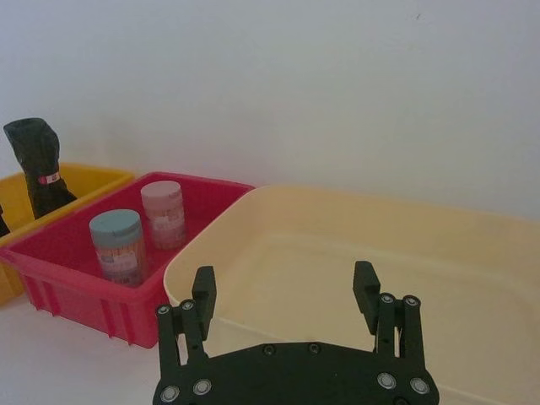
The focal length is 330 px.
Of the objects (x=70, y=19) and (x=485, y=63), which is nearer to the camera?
(x=485, y=63)

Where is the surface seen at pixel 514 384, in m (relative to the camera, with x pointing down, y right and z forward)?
(0.152, 0.202, 0.274)

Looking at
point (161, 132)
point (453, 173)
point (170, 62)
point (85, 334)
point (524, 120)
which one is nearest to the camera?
point (85, 334)

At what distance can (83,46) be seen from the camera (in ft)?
1.533

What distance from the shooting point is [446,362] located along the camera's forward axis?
292mm

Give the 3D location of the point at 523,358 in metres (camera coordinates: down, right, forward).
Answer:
(0.139, 0.225, 0.294)

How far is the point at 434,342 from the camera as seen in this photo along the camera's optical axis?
30.9 centimetres

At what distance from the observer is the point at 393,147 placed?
0.404 meters

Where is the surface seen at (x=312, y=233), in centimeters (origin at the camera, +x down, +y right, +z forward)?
(4.2, 5.6, 45.5)

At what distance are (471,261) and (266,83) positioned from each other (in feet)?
1.086

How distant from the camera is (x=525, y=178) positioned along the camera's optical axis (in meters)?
0.369

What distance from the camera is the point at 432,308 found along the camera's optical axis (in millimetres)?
344

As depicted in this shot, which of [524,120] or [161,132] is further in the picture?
[161,132]

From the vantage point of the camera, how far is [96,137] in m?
0.529

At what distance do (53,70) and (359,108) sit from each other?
0.454 m

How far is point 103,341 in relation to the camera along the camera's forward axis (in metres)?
0.312

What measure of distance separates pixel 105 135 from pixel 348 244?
409mm

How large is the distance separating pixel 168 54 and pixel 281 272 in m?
0.323

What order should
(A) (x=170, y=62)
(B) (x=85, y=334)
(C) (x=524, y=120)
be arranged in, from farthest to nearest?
(A) (x=170, y=62) → (C) (x=524, y=120) → (B) (x=85, y=334)

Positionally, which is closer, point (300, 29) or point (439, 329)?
point (439, 329)

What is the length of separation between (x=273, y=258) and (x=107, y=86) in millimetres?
350

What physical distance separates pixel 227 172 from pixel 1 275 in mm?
289

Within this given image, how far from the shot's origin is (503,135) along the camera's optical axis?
357mm
